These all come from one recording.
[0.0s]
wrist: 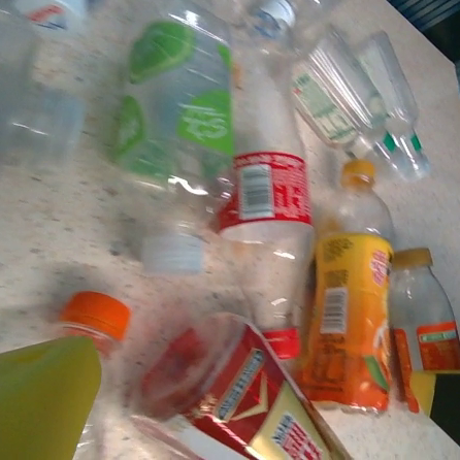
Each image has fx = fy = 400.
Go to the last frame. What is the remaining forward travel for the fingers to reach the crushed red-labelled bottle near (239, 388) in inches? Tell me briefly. Roughly 2.4 in ahead of the tips.
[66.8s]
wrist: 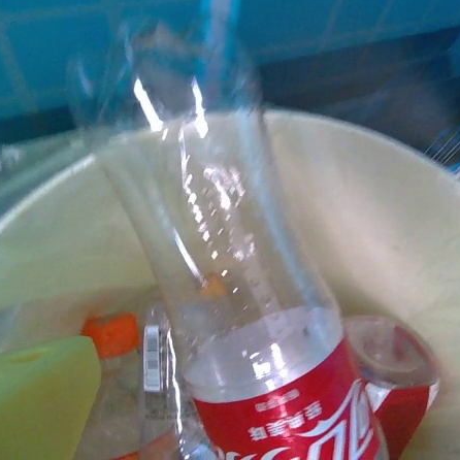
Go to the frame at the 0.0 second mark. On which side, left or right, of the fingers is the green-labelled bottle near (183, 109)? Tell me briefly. Confirmed: left.
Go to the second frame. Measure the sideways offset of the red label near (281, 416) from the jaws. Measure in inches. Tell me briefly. Best guess: 0.2 in to the left.
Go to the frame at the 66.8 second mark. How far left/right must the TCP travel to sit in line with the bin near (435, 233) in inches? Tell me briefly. Roughly 3.0 in to the right for the bin near (435, 233).
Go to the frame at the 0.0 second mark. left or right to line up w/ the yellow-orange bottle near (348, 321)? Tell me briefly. Looks like right.
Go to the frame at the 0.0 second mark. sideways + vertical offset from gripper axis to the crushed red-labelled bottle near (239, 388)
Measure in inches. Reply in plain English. 1.0 in to the left and 3.3 in down to line up with the crushed red-labelled bottle near (239, 388).
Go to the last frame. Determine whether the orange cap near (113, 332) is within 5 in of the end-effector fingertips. No.
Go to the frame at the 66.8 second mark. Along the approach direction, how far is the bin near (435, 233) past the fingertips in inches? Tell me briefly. Approximately 4.9 in.
